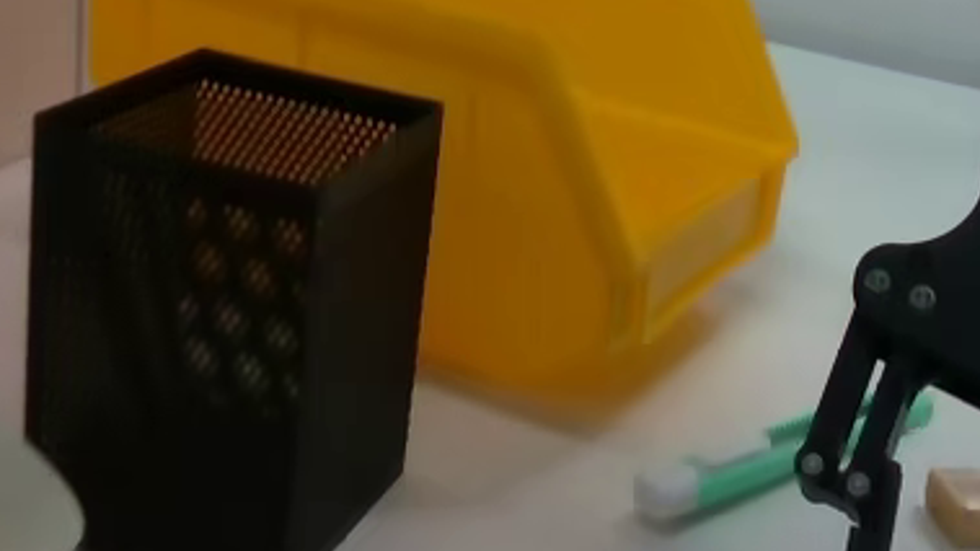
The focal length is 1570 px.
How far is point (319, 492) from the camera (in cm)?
38.1
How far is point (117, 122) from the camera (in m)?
0.389
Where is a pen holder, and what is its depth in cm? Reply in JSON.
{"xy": [234, 208], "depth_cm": 34.9}
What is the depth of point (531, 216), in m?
0.462
